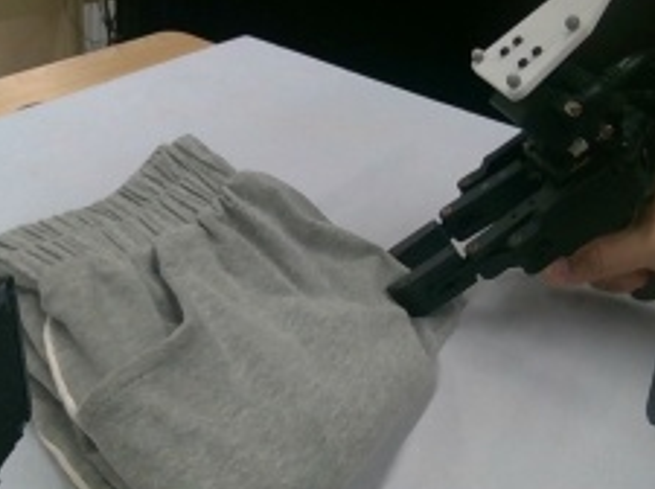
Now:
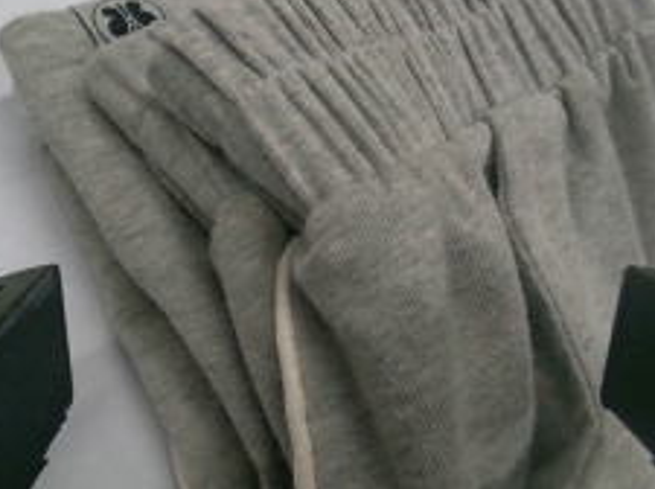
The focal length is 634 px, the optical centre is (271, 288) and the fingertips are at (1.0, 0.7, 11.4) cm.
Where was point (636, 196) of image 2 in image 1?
[265, 251]
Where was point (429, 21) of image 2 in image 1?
[118, 217]
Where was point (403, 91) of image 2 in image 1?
[95, 241]
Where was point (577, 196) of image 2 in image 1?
[225, 260]
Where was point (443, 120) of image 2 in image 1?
[122, 246]
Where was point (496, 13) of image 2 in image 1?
[154, 202]
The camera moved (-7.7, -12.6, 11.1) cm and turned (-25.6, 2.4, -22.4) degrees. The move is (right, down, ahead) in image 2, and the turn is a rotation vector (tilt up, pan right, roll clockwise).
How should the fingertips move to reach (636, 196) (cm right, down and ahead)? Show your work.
Same point in image 1: (265, 251)
Lens distortion: small
Without the rotation = (265, 251) rotated by (25.6, -2.4, 22.4) degrees = (313, -59)
Disparity in x = 313 - 636 = -323 px
Pixels from centre = 313 - 271 = 42 px
Depth = (focal length × move right - pixels from centre × move ahead) / disparity = (634 × (-7.7) - 42 × 11.1) / (-323) = (-4881.8 - 466.2) / (-323) = -5348 / (-323) = 16.6 cm
Right of the camera = (x - centre x) × depth / focal length = (636 - 271) × 16.6 / 634 = 9.6 cm
Down from the camera = (y - centre y) × depth / focal length = (196 - 288) × 16.6 / 634 = -2.4 cm
From the fingertips = (right, down, depth) - fingertips = (9.6, -2.4, 16.6) - (1.0, 0.7, 11.4) = (8.6, -3.1, 5.2) cm
Would closing now pinch that exact spot? no
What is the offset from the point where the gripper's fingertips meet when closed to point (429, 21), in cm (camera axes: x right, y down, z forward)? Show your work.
Same point in image 1: (118, 217)
Lens distortion: small
Without the rotation = (118, 217) rotated by (25.6, -2.4, 22.4) degrees = (167, -179)
Disparity in x = 167 - 429 = -262 px
Pixels from centre = 167 - 271 = -104 px
Depth = (focal length × move right - pixels from centre × move ahead) / disparity = (634 × (-7.7) - (-104) × 11.1) / (-262) = (-4881.8 - (-1154.4)) / (-262) = -3727.4 / (-262) = 14.2 cm
Right of the camera = (x - centre x) × depth / focal length = (429 - 271) × 14.2 / 634 = 3.5 cm
Down from the camera = (y - centre y) × depth / focal length = (21 - 288) × 14.2 / 634 = -6.0 cm
From the fingertips = (right, down, depth) - fingertips = (3.5, -6.0, 14.2) - (1.0, 0.7, 11.4) = (2.5, -6.7, 2.8) cm
Would closing now pinch that exact spot? no
